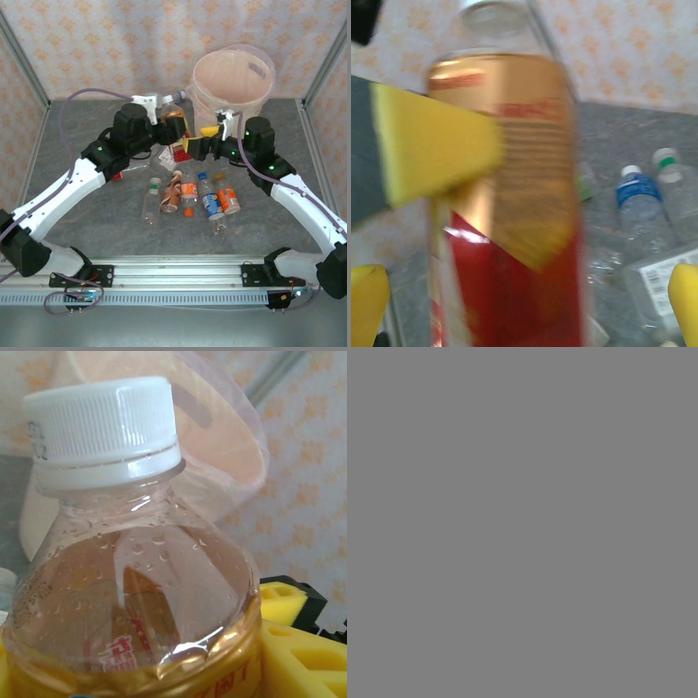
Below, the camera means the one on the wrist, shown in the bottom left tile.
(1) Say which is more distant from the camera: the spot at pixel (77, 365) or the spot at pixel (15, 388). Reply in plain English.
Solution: Looks like the spot at pixel (15, 388).
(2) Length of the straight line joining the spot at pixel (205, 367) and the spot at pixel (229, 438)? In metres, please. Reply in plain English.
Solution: Around 0.113 metres.
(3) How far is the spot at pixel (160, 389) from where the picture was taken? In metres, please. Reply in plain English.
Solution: The spot at pixel (160, 389) sits about 0.078 metres away.
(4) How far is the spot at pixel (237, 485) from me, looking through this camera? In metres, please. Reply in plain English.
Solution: Its depth is about 0.276 metres.
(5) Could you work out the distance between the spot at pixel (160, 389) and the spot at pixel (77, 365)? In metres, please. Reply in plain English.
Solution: About 0.197 metres.
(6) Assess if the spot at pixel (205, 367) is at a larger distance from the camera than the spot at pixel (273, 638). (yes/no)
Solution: Yes
